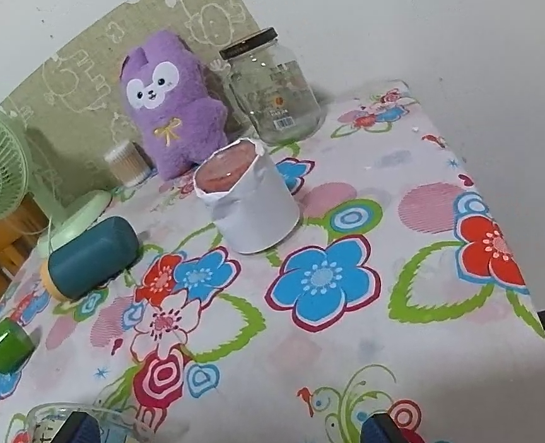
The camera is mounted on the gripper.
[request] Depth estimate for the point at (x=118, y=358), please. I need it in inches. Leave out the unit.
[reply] 10.8
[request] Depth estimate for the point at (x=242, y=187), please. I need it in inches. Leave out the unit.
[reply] 10.8
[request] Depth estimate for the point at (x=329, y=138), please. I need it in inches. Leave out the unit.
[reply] 17.3
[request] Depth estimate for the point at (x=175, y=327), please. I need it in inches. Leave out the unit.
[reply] 10.9
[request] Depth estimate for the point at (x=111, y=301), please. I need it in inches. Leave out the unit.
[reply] 13.8
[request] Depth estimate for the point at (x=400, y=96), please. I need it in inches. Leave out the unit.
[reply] 18.4
